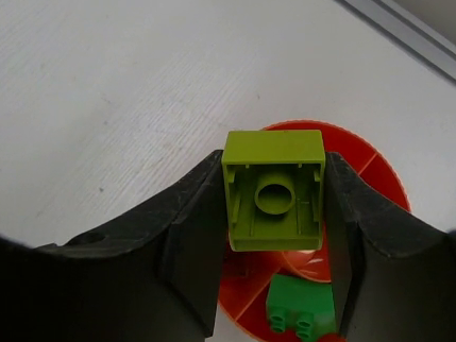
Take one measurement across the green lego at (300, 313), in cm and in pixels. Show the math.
Actual size ≈ 3.5 cm
Endpoints: (296, 336), (307, 281)
Size in pixels = √((307 - 296)² + (336 - 281)²) = 56 px
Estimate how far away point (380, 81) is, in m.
0.429
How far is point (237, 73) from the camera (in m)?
0.390
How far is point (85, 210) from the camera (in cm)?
32.3
